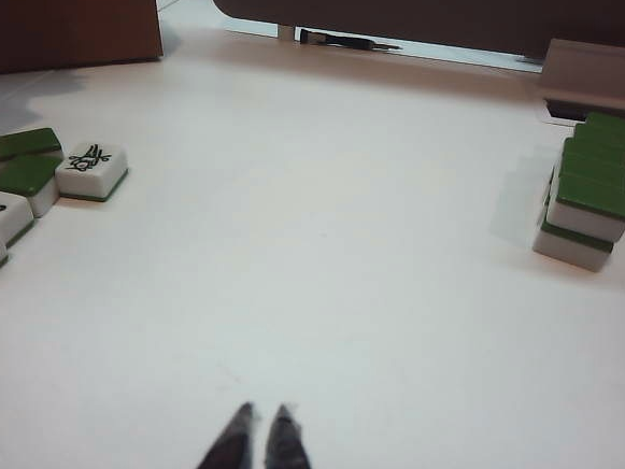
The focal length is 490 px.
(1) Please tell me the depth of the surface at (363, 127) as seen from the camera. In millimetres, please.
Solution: Approximately 471 millimetres.
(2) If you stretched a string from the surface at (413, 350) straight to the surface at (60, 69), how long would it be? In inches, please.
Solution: Approximately 19.1 inches.
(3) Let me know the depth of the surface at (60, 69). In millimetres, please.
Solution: Approximately 529 millimetres.
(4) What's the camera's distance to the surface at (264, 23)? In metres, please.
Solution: Approximately 0.715 metres.
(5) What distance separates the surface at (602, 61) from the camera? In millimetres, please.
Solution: Approximately 560 millimetres.
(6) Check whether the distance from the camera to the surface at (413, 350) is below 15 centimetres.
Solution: No.
